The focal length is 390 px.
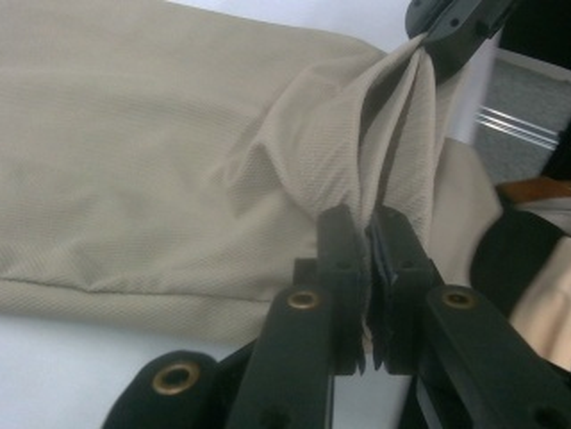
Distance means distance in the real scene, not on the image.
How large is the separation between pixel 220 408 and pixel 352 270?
1.35 inches

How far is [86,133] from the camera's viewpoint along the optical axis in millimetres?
178

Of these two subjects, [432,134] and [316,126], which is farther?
[316,126]

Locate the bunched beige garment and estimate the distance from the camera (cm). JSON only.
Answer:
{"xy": [122, 161], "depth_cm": 17.2}

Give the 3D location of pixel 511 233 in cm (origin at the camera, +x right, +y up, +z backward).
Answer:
(15.8, -1.3, -25.7)

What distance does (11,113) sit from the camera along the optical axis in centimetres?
18.0

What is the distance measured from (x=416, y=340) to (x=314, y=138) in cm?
8.4

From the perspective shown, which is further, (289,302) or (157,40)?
(157,40)

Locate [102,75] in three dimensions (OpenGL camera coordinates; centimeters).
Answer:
(-8.7, 6.6, -19.3)

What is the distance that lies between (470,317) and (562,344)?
189 mm

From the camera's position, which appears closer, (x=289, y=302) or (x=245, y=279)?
(x=289, y=302)

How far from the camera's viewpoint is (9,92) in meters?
0.185

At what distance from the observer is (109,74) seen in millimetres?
195

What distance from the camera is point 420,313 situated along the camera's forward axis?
0.240 feet

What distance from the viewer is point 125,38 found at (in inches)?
8.20

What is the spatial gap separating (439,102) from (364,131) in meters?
0.032

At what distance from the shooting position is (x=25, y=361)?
0.450 ft

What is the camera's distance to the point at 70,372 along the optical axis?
13.6 cm
